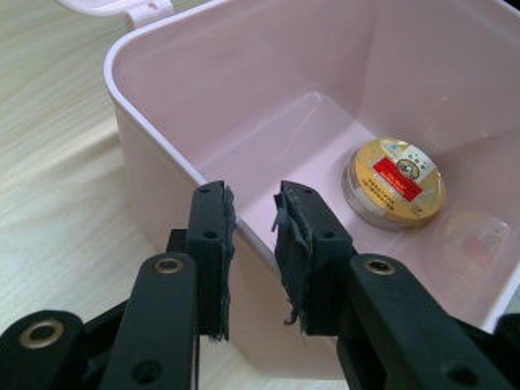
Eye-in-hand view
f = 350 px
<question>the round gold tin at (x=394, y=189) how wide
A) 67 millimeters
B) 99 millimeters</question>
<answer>A)</answer>
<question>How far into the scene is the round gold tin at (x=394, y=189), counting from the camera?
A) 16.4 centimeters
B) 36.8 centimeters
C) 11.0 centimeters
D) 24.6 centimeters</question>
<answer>D)</answer>
